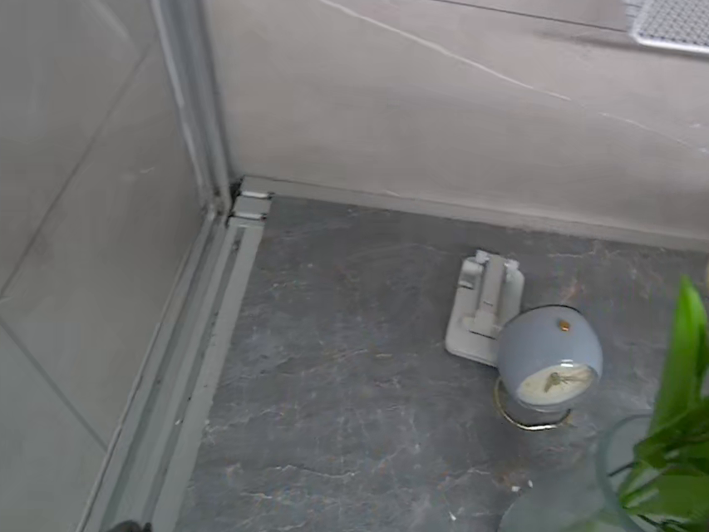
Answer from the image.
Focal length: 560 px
Operator: Guess how far the surface at (307, 108) is from the lens.
Robot: 59.4 cm
Operator: Range to the surface at (519, 145)?
Robot: 58.0 cm
Operator: whether the surface at (509, 396) is farther from the viewer than the surface at (516, 231)
Reply YES or NO.
Robot: NO
Operator: Please tell me the depth of the surface at (377, 96) as seen from the camera.
Robot: 56.7 cm
Operator: Calculate the distance from the surface at (519, 145) to the surface at (516, 231).
Robot: 9.6 cm
Operator: Depth reading at the surface at (96, 513)?
Robot: 50.8 cm
Operator: What is the Euclidean distance between the surface at (96, 513) and the surface at (307, 108)?
Robot: 39.6 cm
Operator: Find the distance between the surface at (159, 465) and the camera.
Robot: 51.0 cm
